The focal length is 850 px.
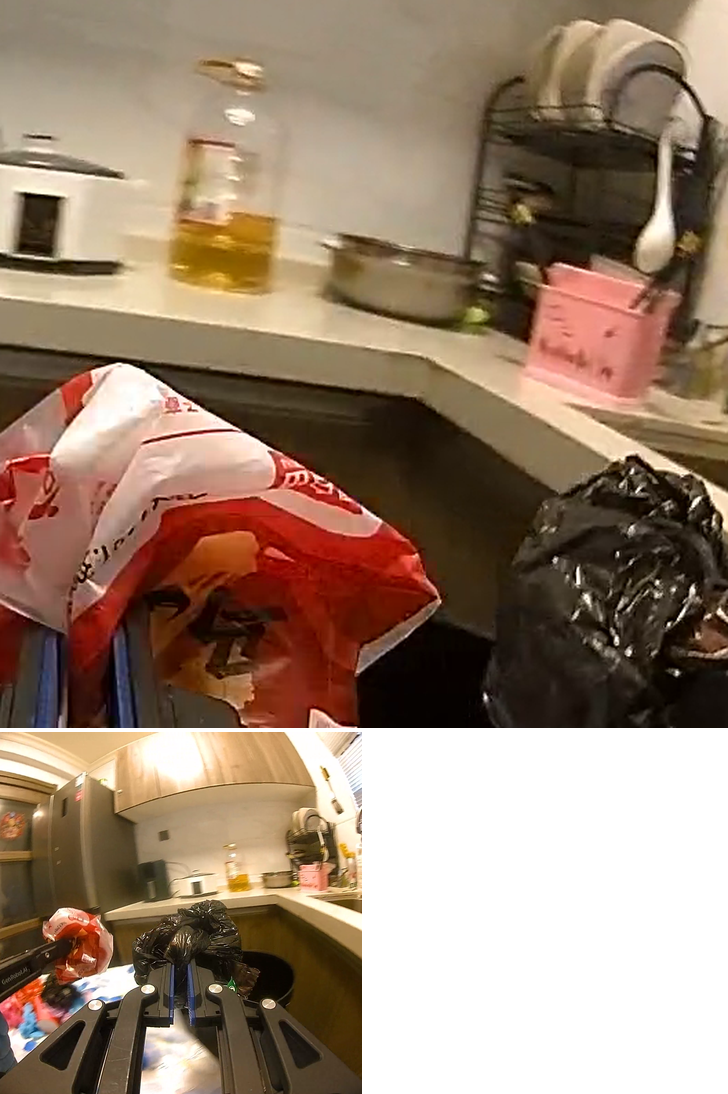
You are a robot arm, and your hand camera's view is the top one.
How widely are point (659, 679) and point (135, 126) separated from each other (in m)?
1.305

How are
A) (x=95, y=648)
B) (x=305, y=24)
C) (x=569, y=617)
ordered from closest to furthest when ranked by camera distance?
(x=95, y=648), (x=569, y=617), (x=305, y=24)

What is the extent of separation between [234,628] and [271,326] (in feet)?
2.656

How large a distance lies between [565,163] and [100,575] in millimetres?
1564

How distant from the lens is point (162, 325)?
828 mm

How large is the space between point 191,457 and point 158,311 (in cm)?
75.6

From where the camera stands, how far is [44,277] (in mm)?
959

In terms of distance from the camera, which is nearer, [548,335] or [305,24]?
[548,335]

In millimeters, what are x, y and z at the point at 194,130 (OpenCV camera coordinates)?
(-234, -342, 1179)

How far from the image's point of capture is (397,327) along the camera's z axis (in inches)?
46.24

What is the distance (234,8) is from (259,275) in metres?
0.489

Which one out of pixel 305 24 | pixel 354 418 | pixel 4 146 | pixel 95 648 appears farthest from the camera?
pixel 305 24

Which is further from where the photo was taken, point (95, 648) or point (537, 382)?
point (537, 382)

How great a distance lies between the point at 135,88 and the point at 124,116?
51mm

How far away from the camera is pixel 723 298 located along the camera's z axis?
4.125ft

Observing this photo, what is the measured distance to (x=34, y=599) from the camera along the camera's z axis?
0.327 feet

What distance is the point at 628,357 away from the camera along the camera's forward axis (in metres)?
0.908

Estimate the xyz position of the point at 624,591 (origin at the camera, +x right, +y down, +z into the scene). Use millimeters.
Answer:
(58, 45, 170)

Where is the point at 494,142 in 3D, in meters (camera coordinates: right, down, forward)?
(0.260, -0.405, 1.532)

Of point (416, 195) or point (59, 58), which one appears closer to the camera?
point (59, 58)

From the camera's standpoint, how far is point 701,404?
3.885 feet

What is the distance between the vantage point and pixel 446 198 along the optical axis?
1547 millimetres

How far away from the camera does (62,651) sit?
3.89 inches
